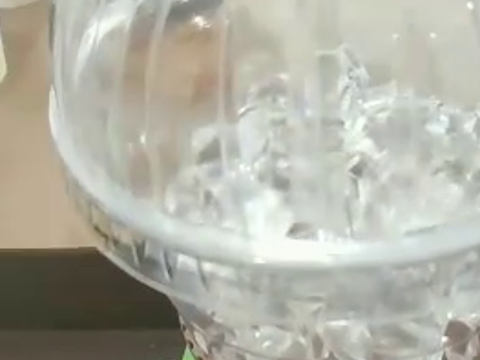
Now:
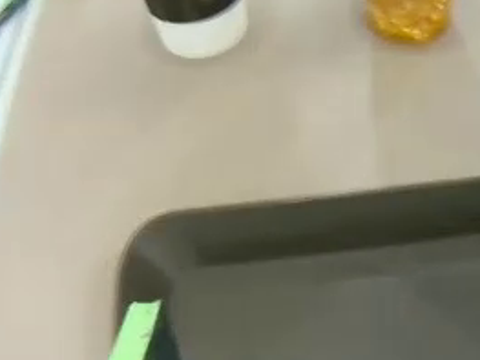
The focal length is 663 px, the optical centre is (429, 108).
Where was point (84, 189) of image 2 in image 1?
out of view
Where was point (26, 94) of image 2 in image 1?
out of view
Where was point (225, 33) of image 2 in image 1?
out of view
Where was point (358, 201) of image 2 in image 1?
out of view
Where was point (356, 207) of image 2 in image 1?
out of view
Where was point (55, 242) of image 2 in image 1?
out of view
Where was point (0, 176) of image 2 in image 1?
out of view
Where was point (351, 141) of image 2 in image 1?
[53, 206]
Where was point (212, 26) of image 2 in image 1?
out of view
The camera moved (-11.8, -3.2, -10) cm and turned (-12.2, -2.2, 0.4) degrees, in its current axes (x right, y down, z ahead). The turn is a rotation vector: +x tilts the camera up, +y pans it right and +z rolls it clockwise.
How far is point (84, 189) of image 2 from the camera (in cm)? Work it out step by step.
Same point in image 1: out of view, so can't triangulate
Depth ≈ 34.4 cm
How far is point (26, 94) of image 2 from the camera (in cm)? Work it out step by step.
Same point in image 1: out of view, so can't triangulate
Depth ≈ 38.9 cm
